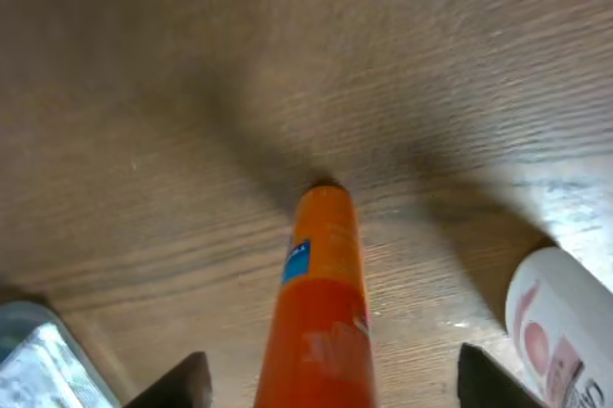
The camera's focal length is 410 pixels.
* **the orange tube z-depth:** 0.106m
